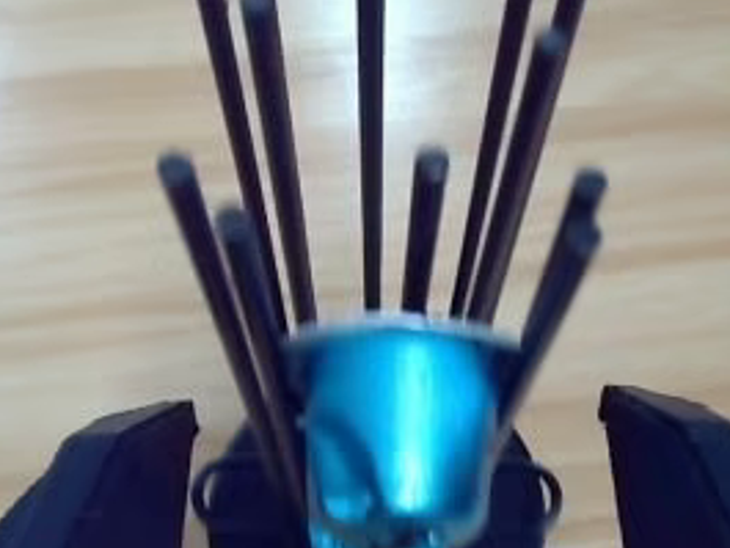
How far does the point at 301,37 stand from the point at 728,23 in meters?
0.182

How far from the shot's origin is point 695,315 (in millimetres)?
302

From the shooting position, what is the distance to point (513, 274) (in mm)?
310

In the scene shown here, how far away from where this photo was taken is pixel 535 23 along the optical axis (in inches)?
14.70

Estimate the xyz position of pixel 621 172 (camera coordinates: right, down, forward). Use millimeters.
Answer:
(101, -39, 334)

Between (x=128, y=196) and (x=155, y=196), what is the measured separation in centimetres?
1.0

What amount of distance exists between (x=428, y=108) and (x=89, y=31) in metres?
0.144

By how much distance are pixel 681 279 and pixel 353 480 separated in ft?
0.800

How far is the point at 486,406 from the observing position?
10.5 centimetres

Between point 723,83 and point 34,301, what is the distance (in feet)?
0.940

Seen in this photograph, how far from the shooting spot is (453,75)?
0.358 metres

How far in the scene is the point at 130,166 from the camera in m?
0.334

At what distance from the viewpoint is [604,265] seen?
31.2 cm

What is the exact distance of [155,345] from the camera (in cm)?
29.5

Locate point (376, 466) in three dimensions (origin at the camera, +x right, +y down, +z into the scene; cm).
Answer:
(0.1, 2.3, 9.7)

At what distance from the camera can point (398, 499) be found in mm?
95

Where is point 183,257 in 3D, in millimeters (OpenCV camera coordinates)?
(-67, -5, 313)
